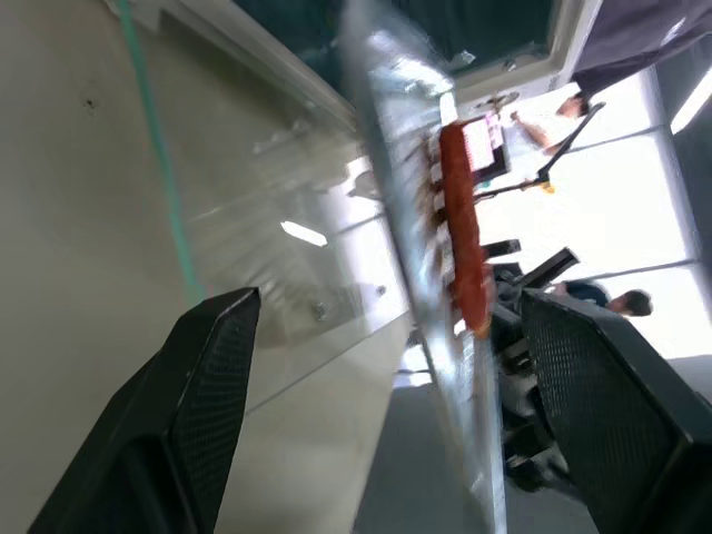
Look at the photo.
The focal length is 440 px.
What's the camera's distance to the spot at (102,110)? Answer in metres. Depth: 0.150 m.
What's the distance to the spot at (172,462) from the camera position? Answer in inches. Close to 2.4 in.
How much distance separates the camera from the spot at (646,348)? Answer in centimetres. It's about 6.9 cm away.
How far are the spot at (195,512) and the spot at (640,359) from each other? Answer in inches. They're about 2.8 in apart.
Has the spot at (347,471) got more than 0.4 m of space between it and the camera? No
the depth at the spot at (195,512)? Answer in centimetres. Approximately 6.5 cm.
